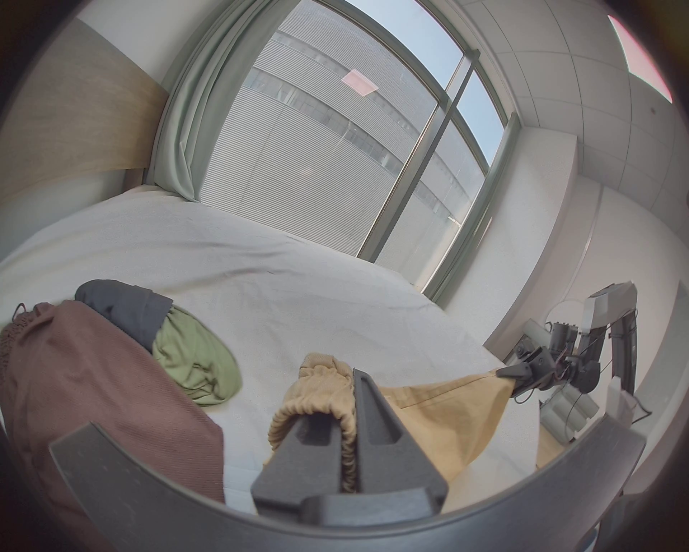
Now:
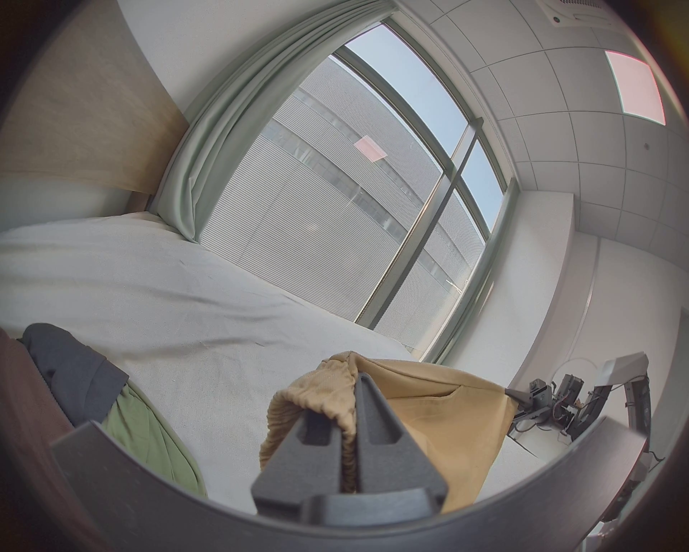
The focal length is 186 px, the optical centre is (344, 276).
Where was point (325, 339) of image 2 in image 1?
[328, 268]
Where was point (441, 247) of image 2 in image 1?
[441, 182]
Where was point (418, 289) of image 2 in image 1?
[417, 223]
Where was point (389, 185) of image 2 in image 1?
[381, 120]
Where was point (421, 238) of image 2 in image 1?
[417, 169]
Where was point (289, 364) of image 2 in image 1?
[298, 286]
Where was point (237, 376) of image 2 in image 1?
[257, 294]
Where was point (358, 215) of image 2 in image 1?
[351, 151]
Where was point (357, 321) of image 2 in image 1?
[359, 256]
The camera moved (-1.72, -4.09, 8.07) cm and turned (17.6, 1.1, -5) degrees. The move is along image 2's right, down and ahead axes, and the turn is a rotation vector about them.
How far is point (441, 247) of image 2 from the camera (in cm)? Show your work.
Match in image 1: (441, 182)
Lens distortion: too large to triangulate
Depth by eye ≈ 161.2 cm
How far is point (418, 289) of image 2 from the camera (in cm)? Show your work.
Match in image 1: (417, 223)
Lens distortion: small
Without the rotation = (417, 223) rotated by (-17.6, -1.1, 5) degrees = (412, 288)
Parallax in x = 412 − 418 = -6 px, too small to triangulate
Depth by eye ≈ 160.5 cm
